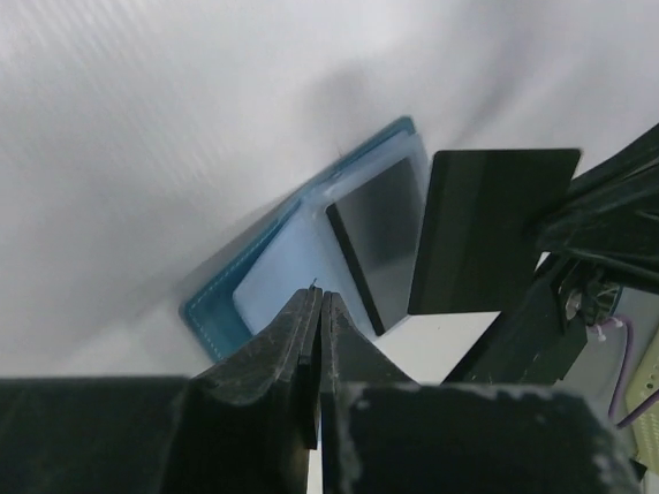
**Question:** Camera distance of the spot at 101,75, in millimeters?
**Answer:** Around 153 mm

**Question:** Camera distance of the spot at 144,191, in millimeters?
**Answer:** Around 170 mm

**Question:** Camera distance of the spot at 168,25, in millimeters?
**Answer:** Around 163 mm

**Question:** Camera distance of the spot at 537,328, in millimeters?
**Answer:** Around 403 mm

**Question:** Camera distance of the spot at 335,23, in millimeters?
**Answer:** Around 204 mm

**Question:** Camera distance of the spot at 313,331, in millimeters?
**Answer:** Around 105 mm

